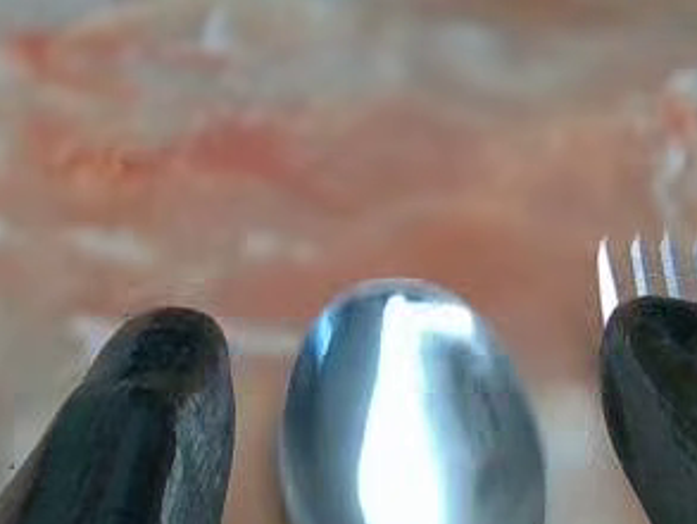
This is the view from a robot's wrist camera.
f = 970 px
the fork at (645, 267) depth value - 18.6cm.
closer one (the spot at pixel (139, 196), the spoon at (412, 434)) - The spoon at (412, 434).
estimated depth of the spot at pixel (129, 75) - 24.6cm.
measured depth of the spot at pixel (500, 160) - 21.8cm.
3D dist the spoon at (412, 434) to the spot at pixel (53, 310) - 7.3cm.
